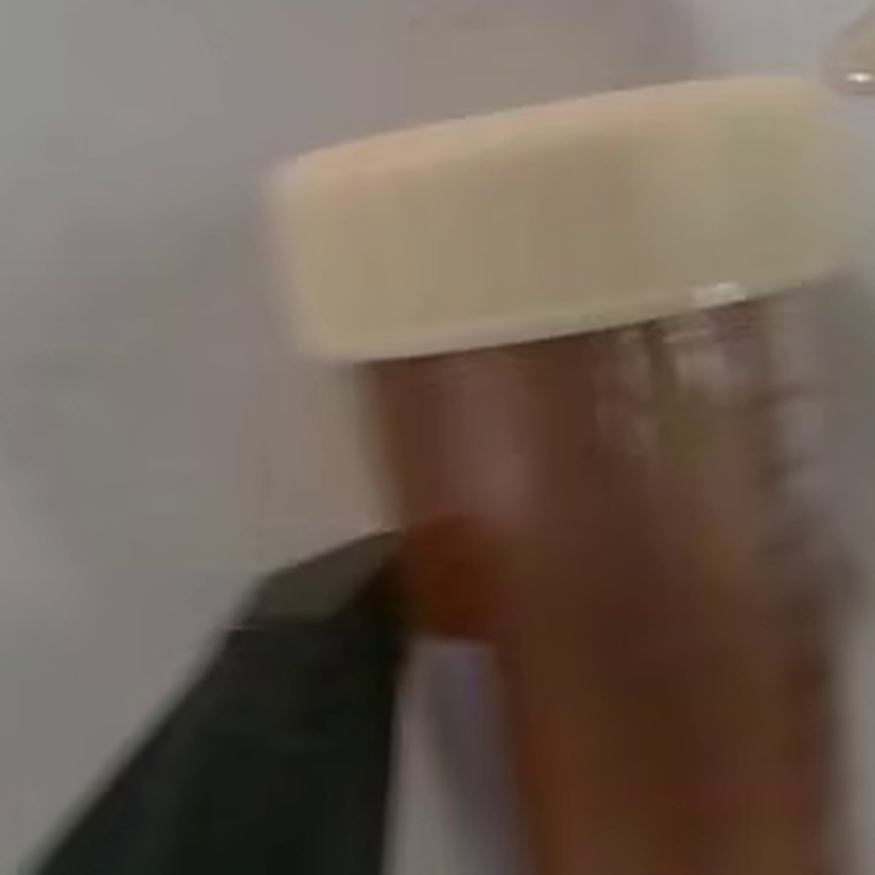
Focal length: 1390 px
In the real world, how wide is the cream cap? (Unit: cm) Digits only.
Answer:
1.3
What's the end-to-end length of the cream cap? (Unit: cm) Digits only.
Answer:
3.7
Report the depth value at the cream cap. (Unit: cm) Digits only.
Answer:
8.1
